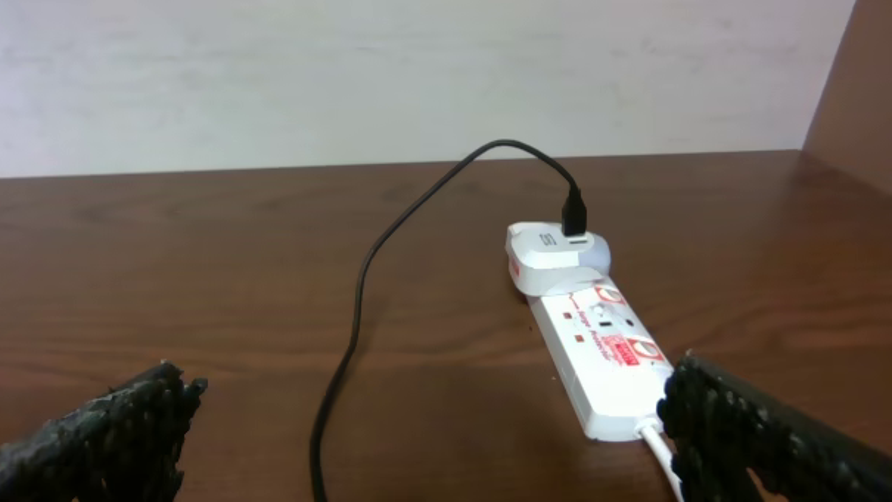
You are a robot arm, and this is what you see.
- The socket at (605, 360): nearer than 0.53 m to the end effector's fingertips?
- Yep.
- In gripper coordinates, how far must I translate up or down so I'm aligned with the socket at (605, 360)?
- 0.118 m down.
